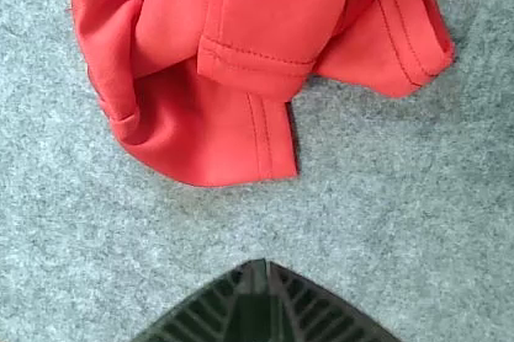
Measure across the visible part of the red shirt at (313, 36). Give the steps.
Actual size ~ 15.2 cm
Opposite edges: (75, 36), (449, 36)
Size in the image = 449 - 75 = 374 px
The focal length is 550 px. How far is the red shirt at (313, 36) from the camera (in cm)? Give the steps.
Distance from the camera = focal length * actual size / size in the image = 550 * 15.2 / 374 = 22.4 cm
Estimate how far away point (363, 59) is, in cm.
23.6
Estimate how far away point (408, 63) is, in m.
0.227
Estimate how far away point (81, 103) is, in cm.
28.2
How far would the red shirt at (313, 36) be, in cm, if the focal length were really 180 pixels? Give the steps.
Distance from the camera = focal length * actual size / size in the image = 180 * 15.2 / 374 = 7.3 cm
